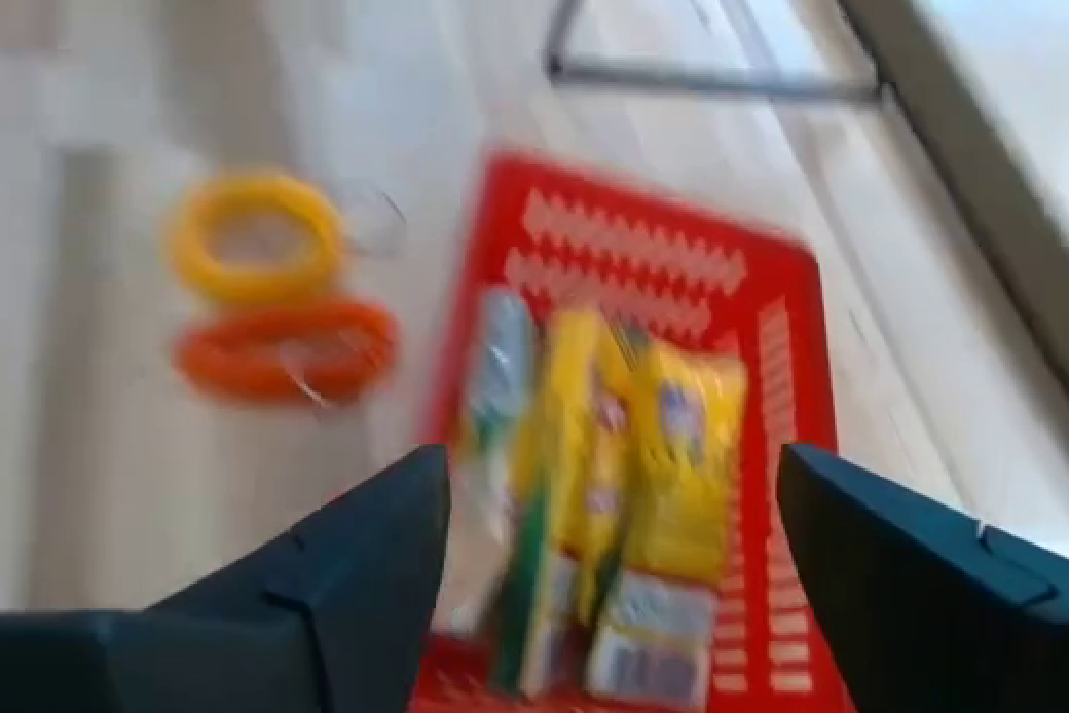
The red plastic basket appears at a camera distance of 22.3 centimetres.
The actual distance between the orange coil at x=233, y=360 and the red plastic basket at x=576, y=239 is close to 11.3 centimetres.
The span of the orange coil at x=233, y=360 from edge to edge is 3.0 centimetres.
Relative to the camera, the orange coil at x=233, y=360 sits at a depth of 19.8 centimetres.
In the real world, the longest dimension of the orange coil at x=233, y=360 is about 6.5 centimetres.
